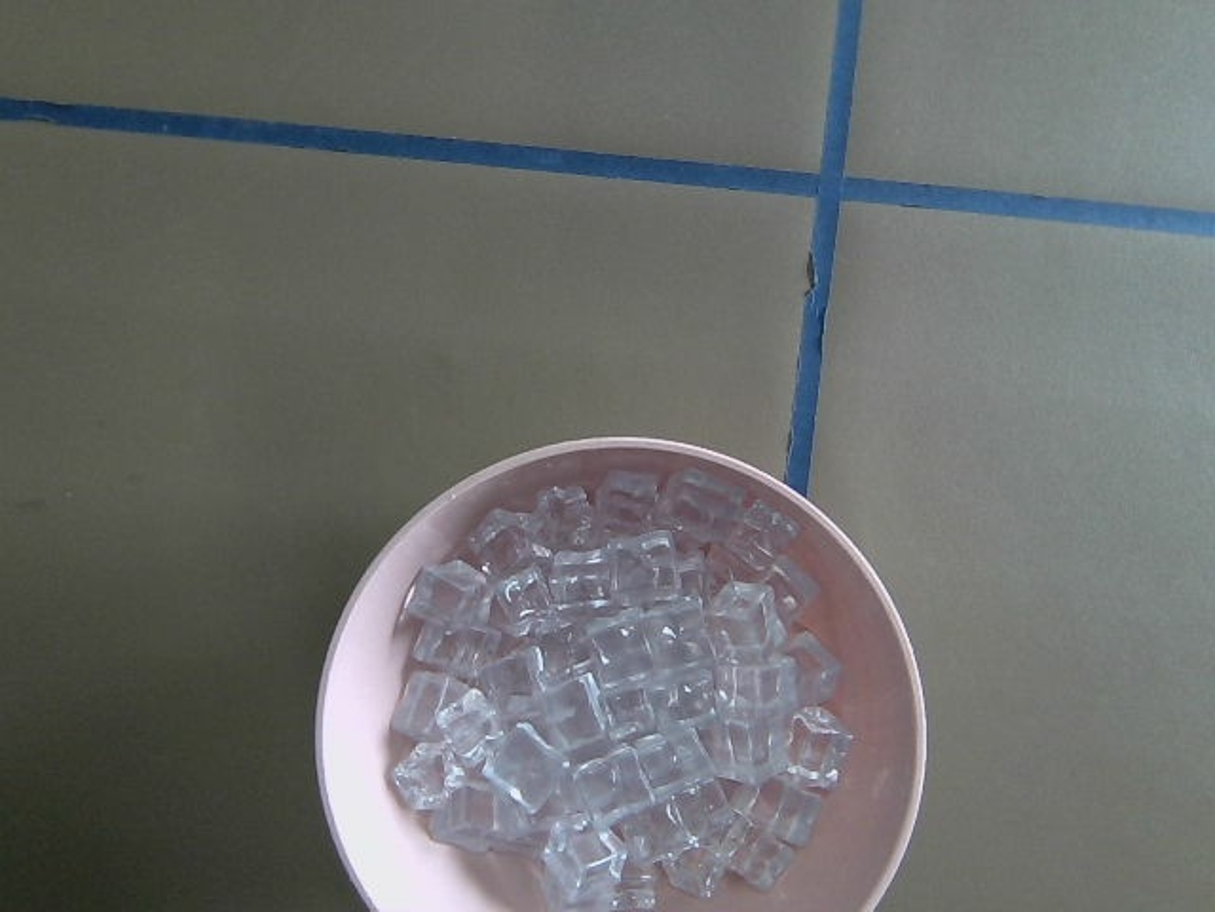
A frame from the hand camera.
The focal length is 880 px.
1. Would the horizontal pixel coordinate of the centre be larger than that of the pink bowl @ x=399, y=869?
yes
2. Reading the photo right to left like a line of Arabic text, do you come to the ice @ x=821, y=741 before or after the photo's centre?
before
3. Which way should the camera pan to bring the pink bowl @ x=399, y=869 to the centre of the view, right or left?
left
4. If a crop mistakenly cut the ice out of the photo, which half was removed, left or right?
right
